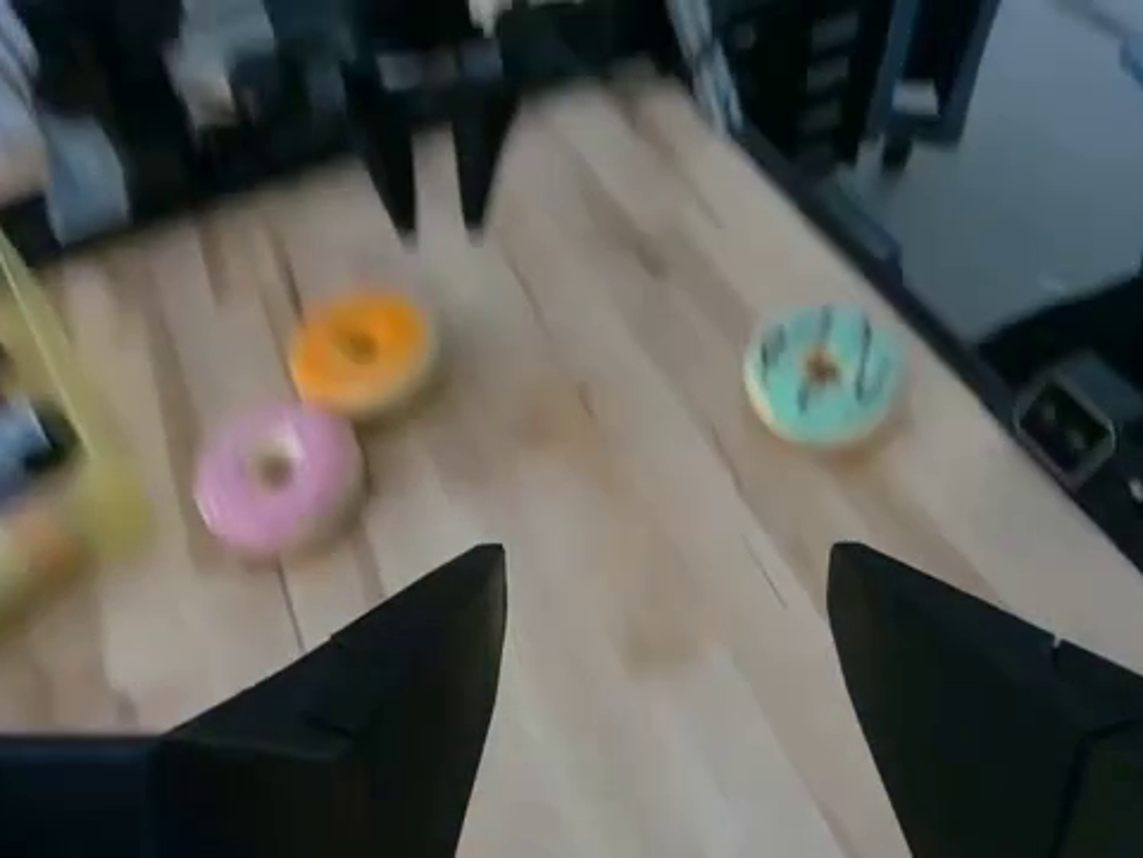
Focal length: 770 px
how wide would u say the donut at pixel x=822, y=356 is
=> I'd estimate 7.5 cm.
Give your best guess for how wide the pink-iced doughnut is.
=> Just about 8.0 cm.
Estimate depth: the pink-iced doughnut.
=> 39.4 cm.
